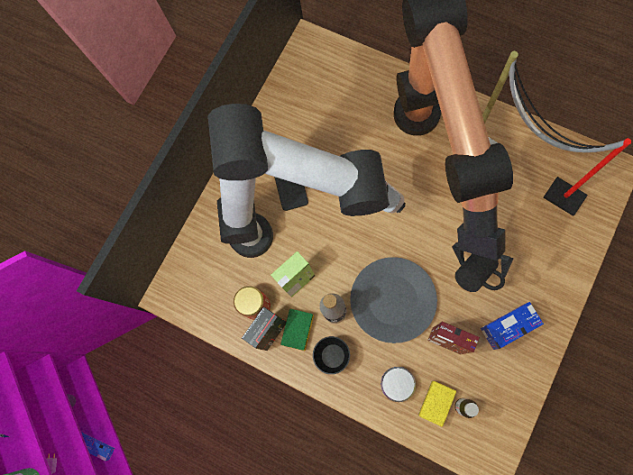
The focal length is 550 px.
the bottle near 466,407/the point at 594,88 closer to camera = The bottle near 466,407.
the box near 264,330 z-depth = 1.27 m.
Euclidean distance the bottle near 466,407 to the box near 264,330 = 0.49 m.
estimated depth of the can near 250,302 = 1.34 m.
